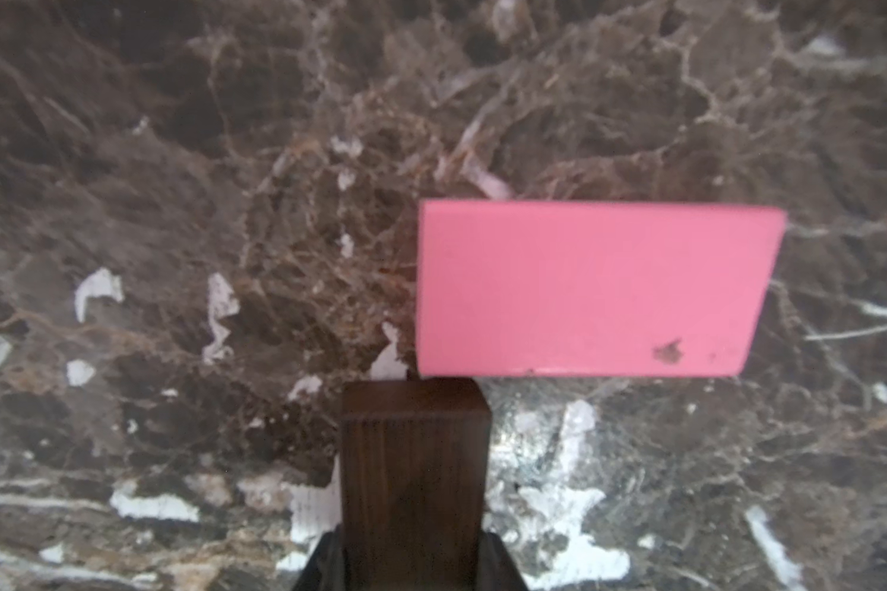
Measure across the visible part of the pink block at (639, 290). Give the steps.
True size ~ 5.3 cm
Endpoints: (417, 287), (764, 292)
Size in the image = sqrt((764 - 417)**2 + (292 - 287)**2) = 347 px
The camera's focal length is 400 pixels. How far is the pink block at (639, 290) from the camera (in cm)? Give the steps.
Distance = focal length * true size / size in the image = 400 * 5.3 / 347 = 6.1 cm
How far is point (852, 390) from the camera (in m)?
0.083
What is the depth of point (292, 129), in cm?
6.6
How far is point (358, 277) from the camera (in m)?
0.074
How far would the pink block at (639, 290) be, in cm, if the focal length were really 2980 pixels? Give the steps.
Distance = focal length * true size / size in the image = 2980 * 5.3 / 347 = 45.5 cm
